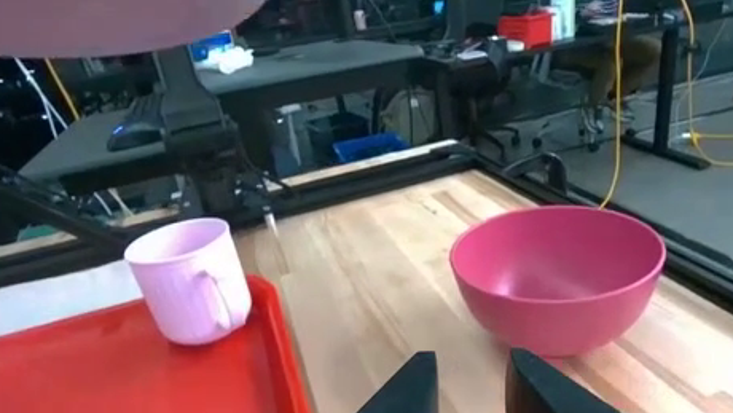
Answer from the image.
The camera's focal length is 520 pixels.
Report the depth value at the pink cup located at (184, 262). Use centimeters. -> 40.3cm
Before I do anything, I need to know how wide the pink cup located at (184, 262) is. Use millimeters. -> 79mm
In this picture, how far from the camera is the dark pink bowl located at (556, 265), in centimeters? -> 43.2cm
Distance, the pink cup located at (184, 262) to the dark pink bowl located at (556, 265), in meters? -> 0.301m
